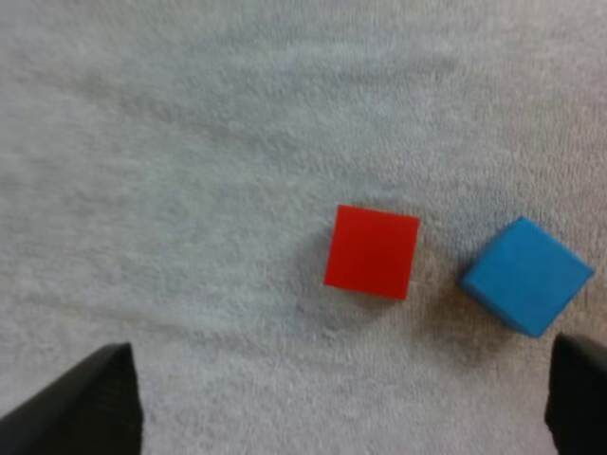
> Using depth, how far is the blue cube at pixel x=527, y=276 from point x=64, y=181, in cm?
Roughly 24.9 centimeters in a straight line.
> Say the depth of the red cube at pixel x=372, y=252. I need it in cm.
I'd estimate 26.5 centimeters.
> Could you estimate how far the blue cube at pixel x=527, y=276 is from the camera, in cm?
Maybe 25.5 centimeters.
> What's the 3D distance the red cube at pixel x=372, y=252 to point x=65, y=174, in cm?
That's roughly 18.2 centimeters.
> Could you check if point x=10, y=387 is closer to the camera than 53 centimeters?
Yep
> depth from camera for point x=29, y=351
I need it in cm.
Estimated at 32.1 centimeters.
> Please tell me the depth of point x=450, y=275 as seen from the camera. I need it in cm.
The camera is 30.0 centimeters from point x=450, y=275.
